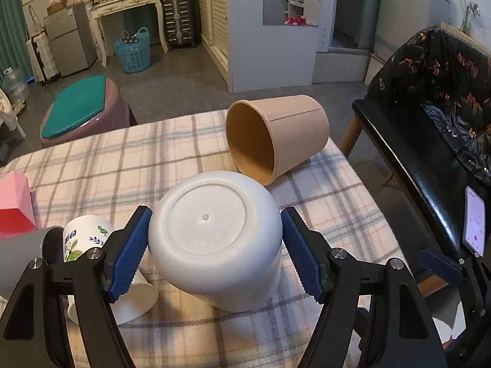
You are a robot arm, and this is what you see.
Input: How far apart, point to point, are the plain white cup seen at [215, 230] and the tan cup seen at [272, 135]?
Output: It comes to 4.3 inches.
Input: Give me the width of the tan cup seen at [272, 135], please.
Output: About 2.9 inches.
Input: Between the stool and the plain white cup seen at [215, 230], which is at greater depth?
Output: It would be the stool.
